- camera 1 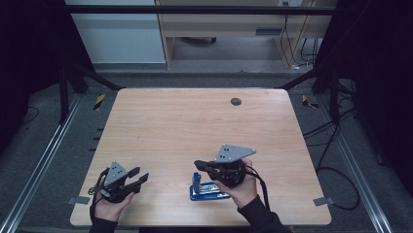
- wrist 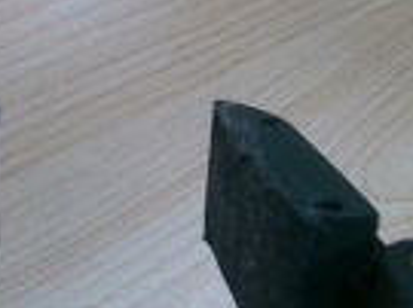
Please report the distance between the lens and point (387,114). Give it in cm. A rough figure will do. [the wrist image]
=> 22
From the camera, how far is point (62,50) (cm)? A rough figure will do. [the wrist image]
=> 21
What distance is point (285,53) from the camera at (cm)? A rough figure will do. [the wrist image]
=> 23
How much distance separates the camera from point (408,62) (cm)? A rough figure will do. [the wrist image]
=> 24
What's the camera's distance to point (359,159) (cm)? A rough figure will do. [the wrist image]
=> 21
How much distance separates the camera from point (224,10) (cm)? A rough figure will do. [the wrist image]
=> 24
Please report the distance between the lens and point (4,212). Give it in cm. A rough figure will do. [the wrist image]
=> 17
